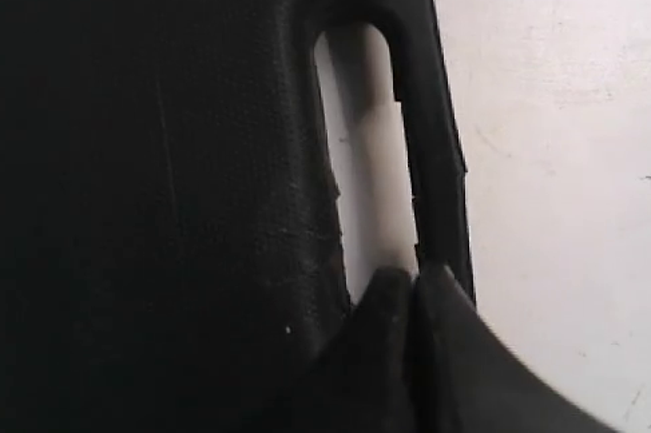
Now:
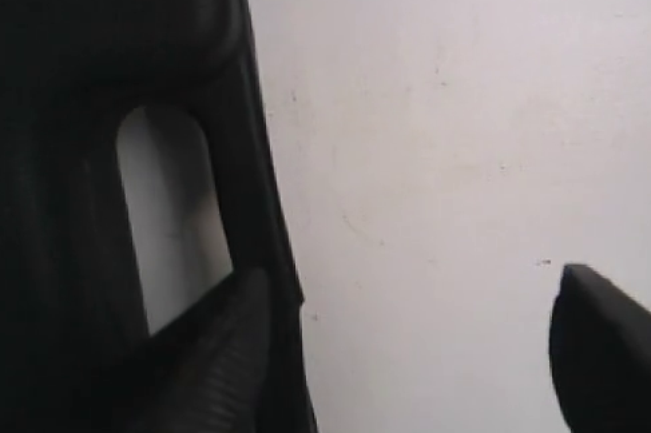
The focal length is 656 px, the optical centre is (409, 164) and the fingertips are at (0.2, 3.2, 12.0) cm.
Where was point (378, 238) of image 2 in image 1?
[507, 151]
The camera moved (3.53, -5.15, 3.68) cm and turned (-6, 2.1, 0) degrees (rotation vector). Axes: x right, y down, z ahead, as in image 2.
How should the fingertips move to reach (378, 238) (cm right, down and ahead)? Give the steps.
In image 1: (507, 151)
Lens distortion: small
With the camera's turn undone = (507, 151) rotated by (6, -2.1, 0) degrees = (483, 82)
Disparity in y = 82 - 238 = -156 px
Pixels from centre = 82 - 164 = -82 px
Depth = (focal length · move down - pixels from centre · move ahead) / disparity = (656 · (-5.15) - (-82) · 3.68) / (-156) = (-3378.4 - (-301.76)) / (-156) = -3076.64 / (-156) = 19.7 cm
Right of the camera = (x - centre x) · depth / focal length = (378 - 409) · 19.7 / 656 = -0.9 cm
Down from the camera = (y - centre y) · depth / focal length = (238 - 164) · 19.7 / 656 = 2.2 cm
From the fingertips = (right, down, depth) - fingertips = (-0.9, 2.2, 19.7) - (0.2, 3.2, 12.0) = (-1.1, -1.0, 7.7) cm
Between the fingers? no
